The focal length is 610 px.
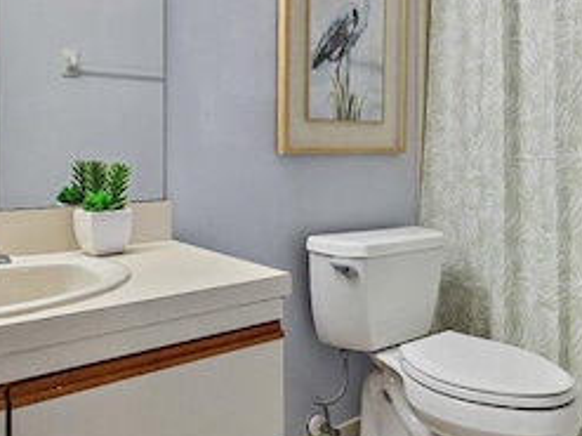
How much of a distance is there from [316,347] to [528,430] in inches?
28.9

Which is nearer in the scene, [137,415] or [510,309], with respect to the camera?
[137,415]

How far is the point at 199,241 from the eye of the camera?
66.5 inches

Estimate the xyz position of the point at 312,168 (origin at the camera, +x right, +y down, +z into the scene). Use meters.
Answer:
(0.07, -0.16, 1.88)

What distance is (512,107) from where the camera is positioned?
1847 mm

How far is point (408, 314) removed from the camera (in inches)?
72.1

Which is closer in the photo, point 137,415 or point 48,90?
point 137,415

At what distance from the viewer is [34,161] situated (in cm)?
141

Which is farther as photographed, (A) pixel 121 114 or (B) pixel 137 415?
(A) pixel 121 114

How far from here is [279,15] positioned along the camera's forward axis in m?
1.74

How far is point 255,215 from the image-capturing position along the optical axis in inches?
70.2

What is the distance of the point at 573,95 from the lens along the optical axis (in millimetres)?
1667

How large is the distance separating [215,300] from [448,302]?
125 cm

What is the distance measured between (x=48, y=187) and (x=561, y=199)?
4.48ft

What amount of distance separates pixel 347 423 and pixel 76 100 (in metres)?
1.31

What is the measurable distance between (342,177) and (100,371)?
1.14m

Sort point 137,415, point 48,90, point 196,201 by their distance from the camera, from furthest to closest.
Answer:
point 196,201 → point 48,90 → point 137,415

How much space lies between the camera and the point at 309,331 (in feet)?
6.35

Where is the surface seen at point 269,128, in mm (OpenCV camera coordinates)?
(-53, -266, 1781)

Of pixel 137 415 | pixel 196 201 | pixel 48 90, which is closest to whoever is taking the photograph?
pixel 137 415

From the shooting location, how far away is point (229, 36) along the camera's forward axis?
5.51 feet

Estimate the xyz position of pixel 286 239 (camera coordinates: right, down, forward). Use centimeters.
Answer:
(0, 6, 185)

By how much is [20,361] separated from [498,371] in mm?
1099
